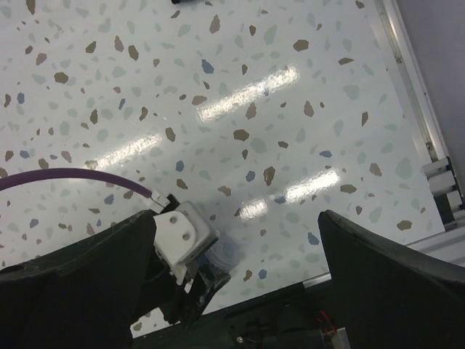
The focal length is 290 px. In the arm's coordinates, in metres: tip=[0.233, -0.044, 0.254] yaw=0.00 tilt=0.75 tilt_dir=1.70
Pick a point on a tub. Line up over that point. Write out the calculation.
Tub: at (222, 255)
Going straight down, the gripper lands at: (258, 168)
Offset right in the image ≈ -0.051 m
Offset up in the image ≈ -0.128 m
Image right, in the arm's axes = (cos(yaw), sin(yaw)) = (cos(0.00), sin(0.00)) = (1.000, 0.000)
Image up, in the arm's axes = (-sin(yaw), cos(yaw)) = (0.000, 1.000)
Move = offset right × image right + offset up × image up = -0.051 × (1.000, 0.000) + (-0.128) × (0.000, 1.000) = (-0.051, -0.128) m
New position = tip + move = (0.233, -0.044) + (-0.051, -0.128) = (0.182, -0.172) m
Distance to move = √((-0.051)² + (-0.128)²) = 0.138 m
Lined up before the move (within 0.02 m)? 0.138 ≥ 0.02, so no
